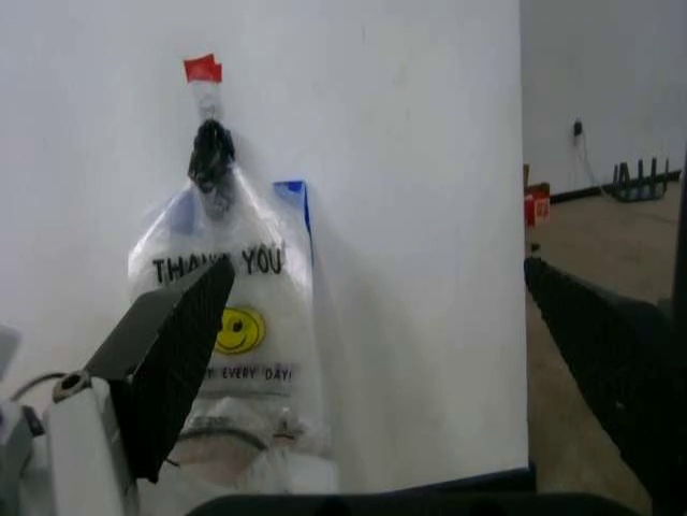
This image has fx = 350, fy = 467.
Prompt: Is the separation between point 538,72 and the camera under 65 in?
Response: No.

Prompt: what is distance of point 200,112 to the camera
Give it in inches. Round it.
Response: 22 in.

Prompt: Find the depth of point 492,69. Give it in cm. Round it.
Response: 56 cm.

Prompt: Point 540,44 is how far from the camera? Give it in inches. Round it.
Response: 97 in.

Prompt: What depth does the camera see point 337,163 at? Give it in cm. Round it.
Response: 58 cm.

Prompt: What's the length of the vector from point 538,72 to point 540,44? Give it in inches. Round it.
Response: 5 in.

